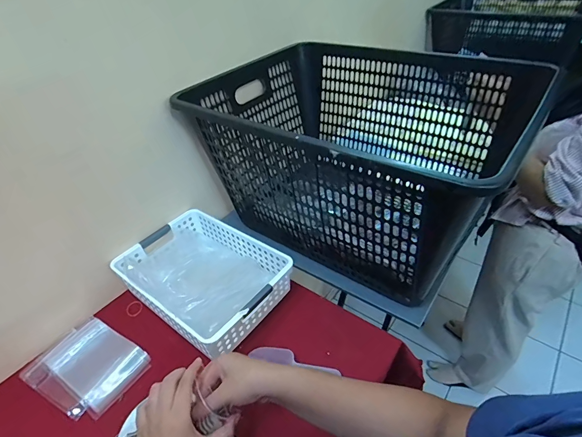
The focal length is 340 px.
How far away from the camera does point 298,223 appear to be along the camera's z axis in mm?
613

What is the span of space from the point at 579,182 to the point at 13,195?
46.13 inches

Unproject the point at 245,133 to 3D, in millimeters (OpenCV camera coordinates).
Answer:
(-71, -132, 530)

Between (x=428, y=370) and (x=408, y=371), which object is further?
(x=428, y=370)

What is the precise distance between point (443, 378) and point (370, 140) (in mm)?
1011

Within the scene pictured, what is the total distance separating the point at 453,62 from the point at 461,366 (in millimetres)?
1099

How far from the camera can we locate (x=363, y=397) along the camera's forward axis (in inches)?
15.84

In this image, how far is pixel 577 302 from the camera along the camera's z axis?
148.6cm

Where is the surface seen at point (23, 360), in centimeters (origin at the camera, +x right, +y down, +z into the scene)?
(-51.1, 27.1, 65.4)

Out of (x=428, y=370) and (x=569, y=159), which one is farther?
(x=428, y=370)

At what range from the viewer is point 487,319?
1059mm

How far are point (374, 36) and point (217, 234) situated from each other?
1.044 metres

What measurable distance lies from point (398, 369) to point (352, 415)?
0.698 feet

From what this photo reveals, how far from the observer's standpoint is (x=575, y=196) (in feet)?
2.267

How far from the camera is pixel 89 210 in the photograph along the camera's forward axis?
2.846 feet

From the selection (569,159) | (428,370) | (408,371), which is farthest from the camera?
(428,370)

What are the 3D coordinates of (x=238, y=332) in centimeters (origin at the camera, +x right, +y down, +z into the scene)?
(-8.8, 18.9, 56.8)

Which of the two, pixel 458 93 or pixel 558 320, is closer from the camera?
pixel 458 93

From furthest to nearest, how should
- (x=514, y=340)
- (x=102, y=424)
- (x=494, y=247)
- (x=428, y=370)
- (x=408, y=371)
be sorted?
(x=428, y=370)
(x=514, y=340)
(x=494, y=247)
(x=408, y=371)
(x=102, y=424)

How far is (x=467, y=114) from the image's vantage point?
2.313 feet

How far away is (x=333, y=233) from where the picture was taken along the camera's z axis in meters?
0.565

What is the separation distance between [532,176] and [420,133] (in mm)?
251

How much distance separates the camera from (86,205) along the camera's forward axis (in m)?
0.860
